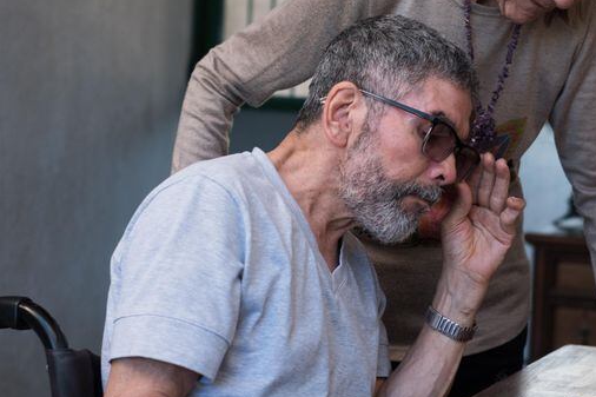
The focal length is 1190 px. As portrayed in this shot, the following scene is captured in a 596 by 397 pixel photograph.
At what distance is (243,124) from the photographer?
482cm

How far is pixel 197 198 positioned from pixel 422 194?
0.33 metres

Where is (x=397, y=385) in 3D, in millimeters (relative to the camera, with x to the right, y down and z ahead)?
(140, 263, 1681)

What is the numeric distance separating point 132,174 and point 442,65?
115 inches

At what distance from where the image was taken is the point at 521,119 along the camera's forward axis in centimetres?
190

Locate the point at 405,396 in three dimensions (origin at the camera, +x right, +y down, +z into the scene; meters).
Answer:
(0.15, 0.28, 1.67)

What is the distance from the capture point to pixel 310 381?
1.43 meters

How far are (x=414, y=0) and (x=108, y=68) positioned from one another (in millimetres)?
2435

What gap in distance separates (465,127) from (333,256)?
243mm

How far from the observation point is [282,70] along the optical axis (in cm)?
182

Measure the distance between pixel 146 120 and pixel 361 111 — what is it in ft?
9.83

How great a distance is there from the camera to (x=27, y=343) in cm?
368

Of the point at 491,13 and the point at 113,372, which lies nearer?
the point at 113,372

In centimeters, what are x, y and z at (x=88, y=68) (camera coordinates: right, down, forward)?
(-68, -43, 396)

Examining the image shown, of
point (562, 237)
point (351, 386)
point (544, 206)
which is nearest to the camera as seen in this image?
point (351, 386)

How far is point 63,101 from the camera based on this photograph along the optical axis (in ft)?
12.5

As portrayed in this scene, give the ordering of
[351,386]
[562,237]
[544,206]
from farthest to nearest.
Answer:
[544,206] > [562,237] > [351,386]

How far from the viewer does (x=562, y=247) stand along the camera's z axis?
147 inches

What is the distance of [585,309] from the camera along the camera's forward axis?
3.74m

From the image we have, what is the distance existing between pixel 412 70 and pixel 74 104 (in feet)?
8.33

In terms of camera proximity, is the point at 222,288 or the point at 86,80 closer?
the point at 222,288

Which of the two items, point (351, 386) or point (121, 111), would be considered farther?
point (121, 111)

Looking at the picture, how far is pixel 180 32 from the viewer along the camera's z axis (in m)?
4.70
